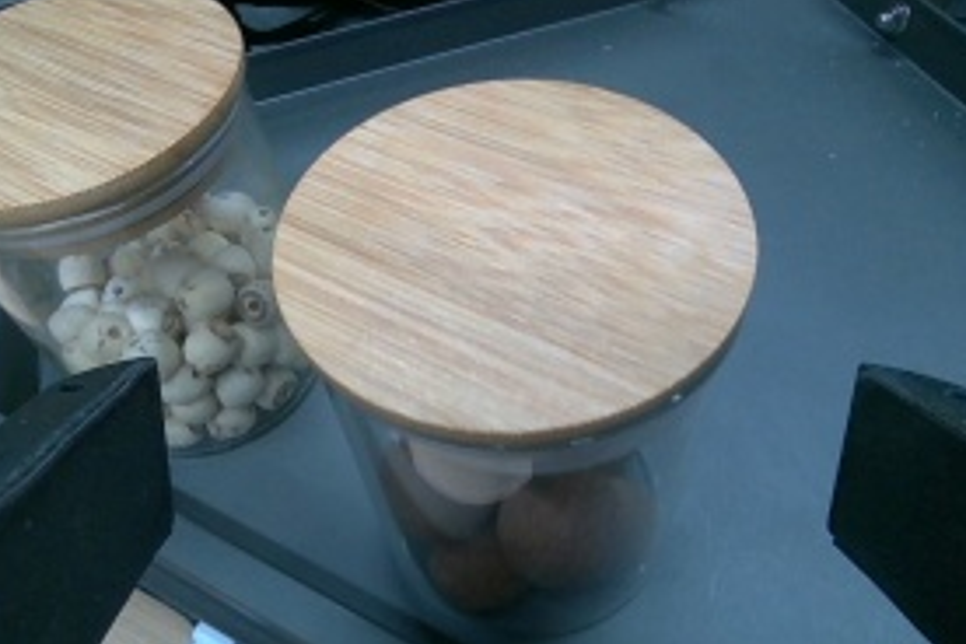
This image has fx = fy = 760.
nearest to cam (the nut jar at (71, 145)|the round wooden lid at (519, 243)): the round wooden lid
